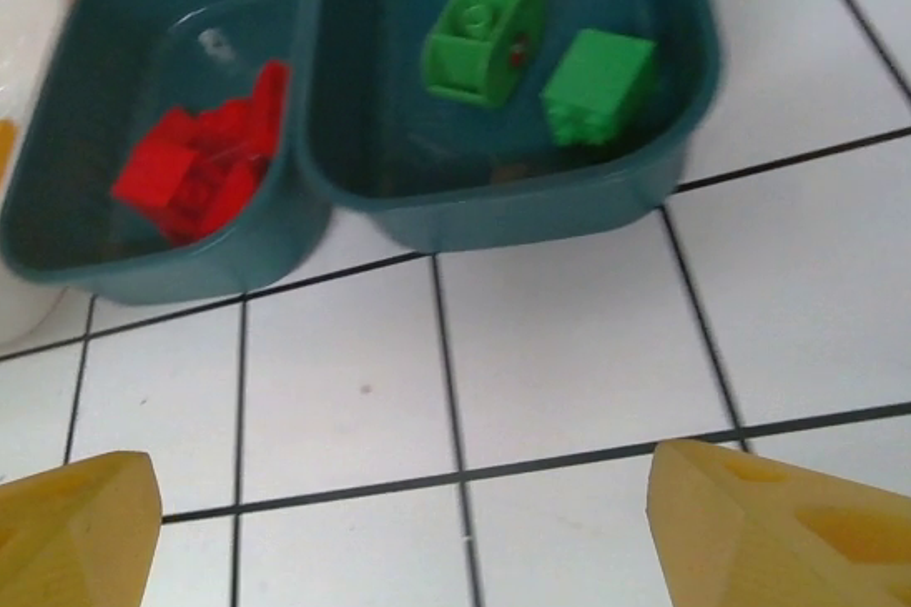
[request] Suppose a grasp at the current spot misses the small green brick seen at (602, 82). Seen from the camera, which side of the small green brick seen at (602, 82) did the empty grasp land on, left or right?
(a) right
(b) left
[reply] b
[request] Which of the image's two halves, right or left, should you print if you want the small green brick seen at (602, 82) out of the print?
(a) right
(b) left
[reply] b
